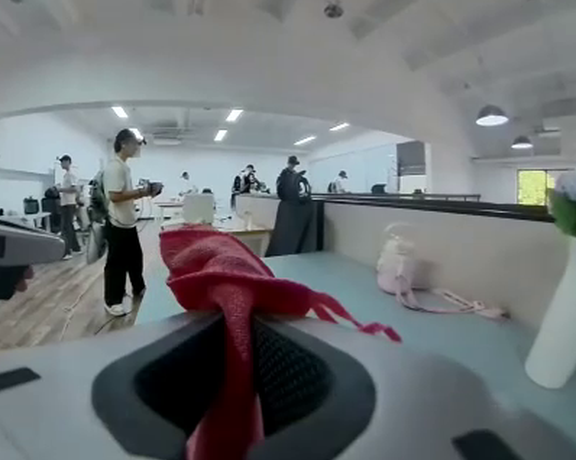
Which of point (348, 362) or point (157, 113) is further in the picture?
point (157, 113)

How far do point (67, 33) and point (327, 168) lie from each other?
5596 millimetres

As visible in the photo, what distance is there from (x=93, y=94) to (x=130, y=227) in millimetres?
1713

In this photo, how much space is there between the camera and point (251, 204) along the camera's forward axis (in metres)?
1.926

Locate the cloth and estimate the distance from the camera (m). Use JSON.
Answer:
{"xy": [227, 281], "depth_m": 0.102}

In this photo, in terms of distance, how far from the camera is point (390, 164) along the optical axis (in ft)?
15.506

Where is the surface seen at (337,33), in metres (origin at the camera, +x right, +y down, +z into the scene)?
(0.906, -2.903, 2.568)

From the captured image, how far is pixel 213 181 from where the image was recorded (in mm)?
4551

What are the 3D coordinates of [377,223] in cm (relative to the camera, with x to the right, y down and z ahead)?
(34.0, -2.0, 82.9)

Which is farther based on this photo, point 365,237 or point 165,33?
point 165,33

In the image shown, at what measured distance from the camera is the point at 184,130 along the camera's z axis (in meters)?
4.046

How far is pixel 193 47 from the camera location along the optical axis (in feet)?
6.227

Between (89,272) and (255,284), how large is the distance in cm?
316.9

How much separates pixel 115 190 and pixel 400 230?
1.854 metres

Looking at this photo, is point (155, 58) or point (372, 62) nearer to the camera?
point (155, 58)

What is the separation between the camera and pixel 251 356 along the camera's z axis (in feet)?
0.331

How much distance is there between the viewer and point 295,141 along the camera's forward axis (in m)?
4.878

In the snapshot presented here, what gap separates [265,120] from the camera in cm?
438.3
